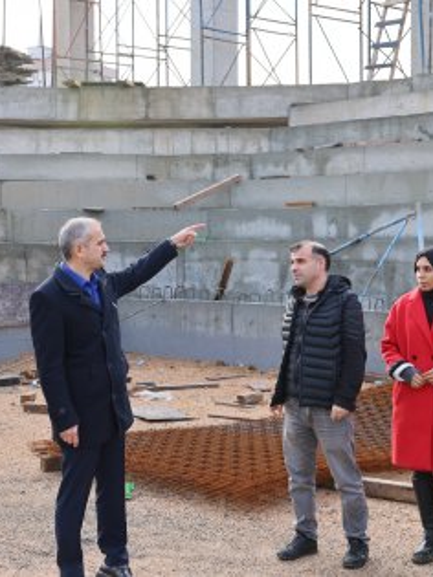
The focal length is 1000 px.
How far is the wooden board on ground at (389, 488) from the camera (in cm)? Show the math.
Edge pixels: (363, 486), (415, 494)
Real size: about 33.7 cm
Size in the image = sqrt((415 - 363)^2 + (494 - 486)^2) = 53 px
Distance = focal length * real size / size in the image = 1000 * 33.7 / 53 = 635.8 cm
